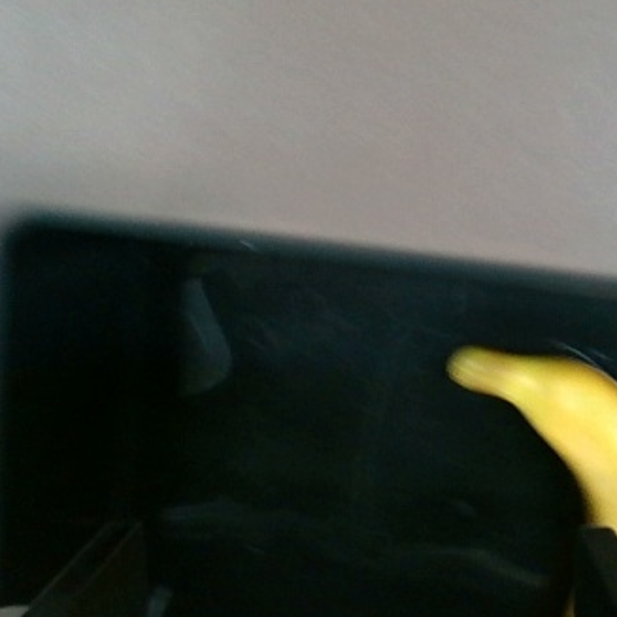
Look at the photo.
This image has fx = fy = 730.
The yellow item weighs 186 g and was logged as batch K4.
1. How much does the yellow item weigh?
The yellow item weighs 186 g.
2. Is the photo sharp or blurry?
Blurry
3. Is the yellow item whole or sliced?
It looks whole
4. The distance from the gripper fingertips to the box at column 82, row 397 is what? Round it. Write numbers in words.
Sixteen centimetres
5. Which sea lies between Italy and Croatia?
The Adriatic Sea
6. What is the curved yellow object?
It is a banana.
